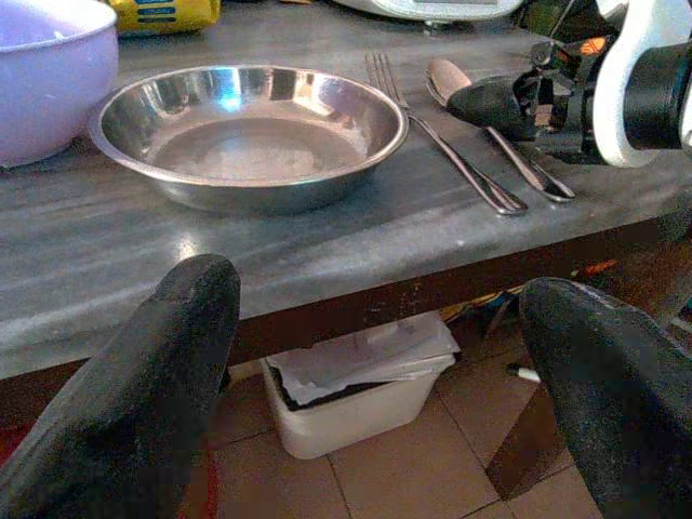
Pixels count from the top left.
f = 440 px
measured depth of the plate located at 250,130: 272 millimeters
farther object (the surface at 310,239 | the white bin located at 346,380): the white bin located at 346,380
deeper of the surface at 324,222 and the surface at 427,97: the surface at 427,97
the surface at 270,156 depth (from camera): 256 millimeters
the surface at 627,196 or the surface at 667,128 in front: the surface at 667,128
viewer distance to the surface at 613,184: 257 millimeters
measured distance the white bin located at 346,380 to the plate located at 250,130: 511 millimeters
